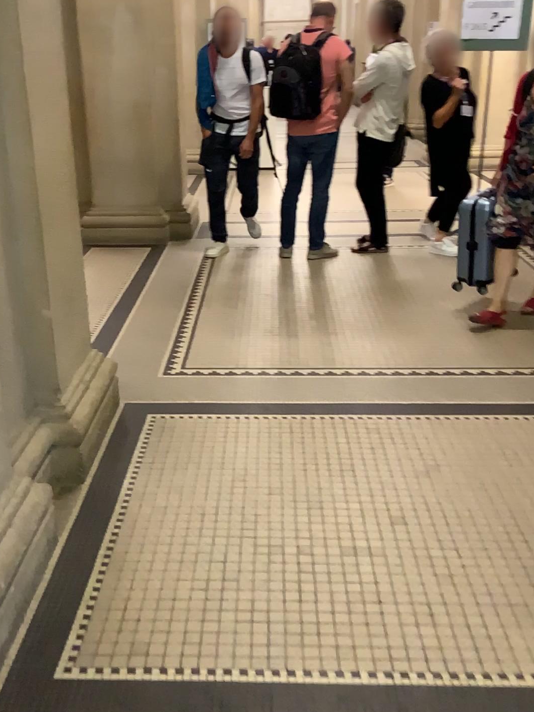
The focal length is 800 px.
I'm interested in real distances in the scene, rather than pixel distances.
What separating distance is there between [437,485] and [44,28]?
207 cm

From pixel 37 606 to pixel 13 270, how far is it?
1.09m

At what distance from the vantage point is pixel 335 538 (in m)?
2.57

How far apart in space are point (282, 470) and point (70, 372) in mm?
906

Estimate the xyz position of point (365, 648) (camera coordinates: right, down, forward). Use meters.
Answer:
(0.25, 0.76, 2.10)

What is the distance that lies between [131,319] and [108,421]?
1286 mm

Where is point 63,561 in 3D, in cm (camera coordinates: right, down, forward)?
(-63, 63, 244)

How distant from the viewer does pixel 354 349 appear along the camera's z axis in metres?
4.14

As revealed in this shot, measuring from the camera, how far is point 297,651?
2081mm

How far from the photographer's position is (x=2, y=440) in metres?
2.32

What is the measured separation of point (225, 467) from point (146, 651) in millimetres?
1013

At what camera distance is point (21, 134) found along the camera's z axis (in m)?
2.56

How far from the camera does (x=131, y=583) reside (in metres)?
2.34

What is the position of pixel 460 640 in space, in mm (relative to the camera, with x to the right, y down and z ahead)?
(504, 745, 2126)

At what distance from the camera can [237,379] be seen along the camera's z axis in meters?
3.78

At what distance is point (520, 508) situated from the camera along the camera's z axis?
274cm

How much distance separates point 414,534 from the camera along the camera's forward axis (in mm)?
2587
